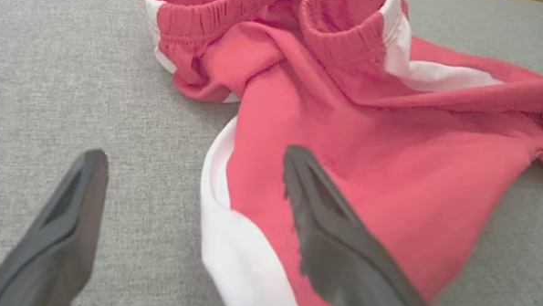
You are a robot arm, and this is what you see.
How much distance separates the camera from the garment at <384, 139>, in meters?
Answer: 0.219 m.
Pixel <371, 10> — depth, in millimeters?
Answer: 228 mm.
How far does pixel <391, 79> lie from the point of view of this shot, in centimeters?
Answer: 21.9 cm.
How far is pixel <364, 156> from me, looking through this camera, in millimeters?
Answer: 212 mm.
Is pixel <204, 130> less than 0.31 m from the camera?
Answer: Yes.
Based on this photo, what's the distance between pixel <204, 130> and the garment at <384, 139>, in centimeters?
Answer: 8.4 cm.
